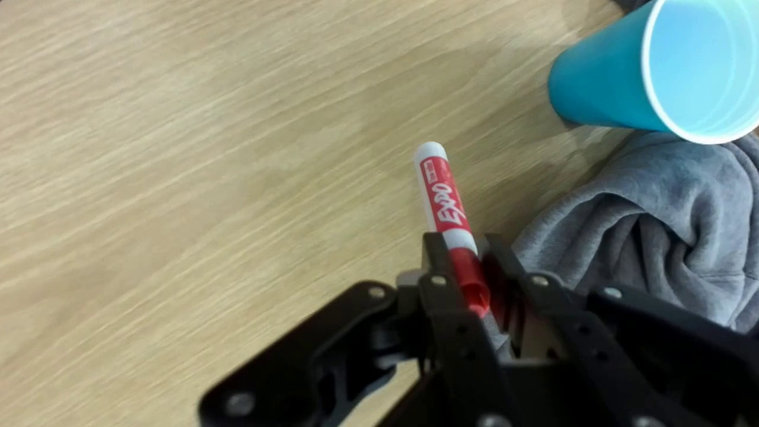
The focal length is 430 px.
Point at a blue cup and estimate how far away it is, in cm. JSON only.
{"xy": [670, 95], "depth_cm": 29.0}
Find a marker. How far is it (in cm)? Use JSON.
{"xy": [446, 221], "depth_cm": 17.8}
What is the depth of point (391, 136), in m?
0.32
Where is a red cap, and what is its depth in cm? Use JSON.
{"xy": [467, 270], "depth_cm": 15.3}
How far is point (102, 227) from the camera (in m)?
0.29
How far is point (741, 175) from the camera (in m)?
0.29
